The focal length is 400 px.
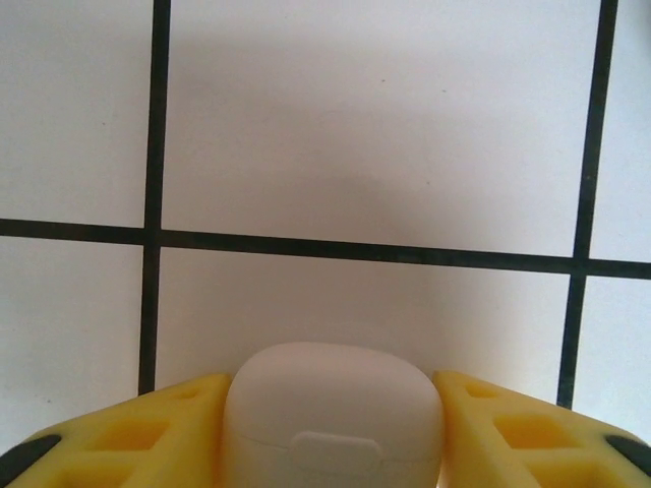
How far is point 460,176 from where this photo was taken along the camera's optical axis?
9.1cm

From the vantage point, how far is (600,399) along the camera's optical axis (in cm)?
9.5

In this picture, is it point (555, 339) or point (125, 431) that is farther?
point (555, 339)

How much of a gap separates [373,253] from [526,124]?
1.78 inches

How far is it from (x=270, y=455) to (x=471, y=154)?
0.247 ft

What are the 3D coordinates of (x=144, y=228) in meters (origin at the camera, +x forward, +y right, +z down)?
(0.092, -0.041, -0.004)

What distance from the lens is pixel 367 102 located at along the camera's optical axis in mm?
90

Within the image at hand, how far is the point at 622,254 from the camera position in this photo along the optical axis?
93mm

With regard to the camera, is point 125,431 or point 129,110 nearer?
point 125,431

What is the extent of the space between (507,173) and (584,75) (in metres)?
0.028

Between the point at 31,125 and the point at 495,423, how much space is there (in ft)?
0.371

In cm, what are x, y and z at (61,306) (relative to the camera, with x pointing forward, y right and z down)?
(9.3, -6.1, 1.4)

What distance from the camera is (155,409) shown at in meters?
0.070

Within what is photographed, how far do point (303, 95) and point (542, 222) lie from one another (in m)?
0.062

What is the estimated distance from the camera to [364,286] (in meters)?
0.092

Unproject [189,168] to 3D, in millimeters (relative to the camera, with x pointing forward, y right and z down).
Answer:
(91, -30, -18)

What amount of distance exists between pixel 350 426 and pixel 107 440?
0.040 meters

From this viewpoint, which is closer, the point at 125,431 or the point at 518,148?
the point at 125,431

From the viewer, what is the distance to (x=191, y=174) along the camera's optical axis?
9.1 cm

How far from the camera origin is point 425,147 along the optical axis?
91 mm

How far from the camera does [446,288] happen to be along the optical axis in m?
0.093
